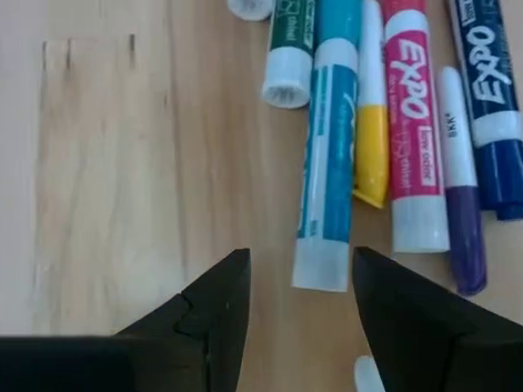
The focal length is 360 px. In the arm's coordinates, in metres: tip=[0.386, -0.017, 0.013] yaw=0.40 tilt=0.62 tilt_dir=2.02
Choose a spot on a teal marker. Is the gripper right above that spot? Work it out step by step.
Teal marker: pixel (326, 178)
Where the gripper would land: (303, 267)
Gap right in the picture ≈ 0.007 m
Gap up in the picture ≈ 0.030 m
Picture right, in the arm's axes = (cos(yaw), sin(yaw)) = (cos(0.40), sin(0.40)) = (0.921, 0.389)
Picture up, in the arm's axes = (-sin(yaw), cos(yaw)) = (-0.389, 0.921)
Move = gap right × picture right + gap up × picture up = 0.007 × (0.921, 0.389) + 0.030 × (-0.389, 0.921) = (-0.005, 0.030) m
New position = tip + move = (0.386, -0.017) + (-0.005, 0.030) = (0.381, 0.013) m
Length of the move = √((-0.005)² + 0.030²) = 0.030 m
Lined up (within 0.02 m)? 0.030 ≥ 0.02, so no
